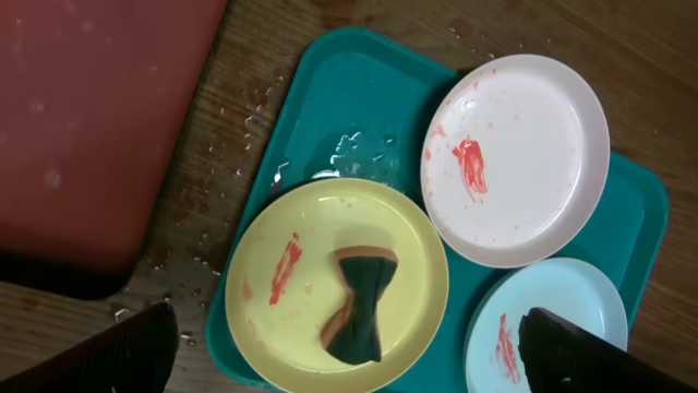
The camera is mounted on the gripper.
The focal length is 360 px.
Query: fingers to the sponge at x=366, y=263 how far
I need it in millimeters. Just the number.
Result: 192
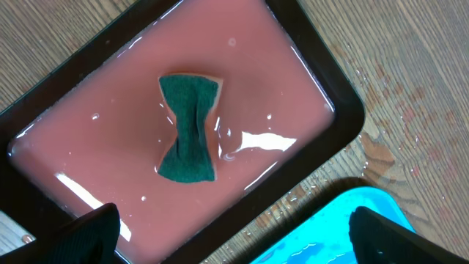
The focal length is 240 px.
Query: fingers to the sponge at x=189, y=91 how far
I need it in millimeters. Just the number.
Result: 117
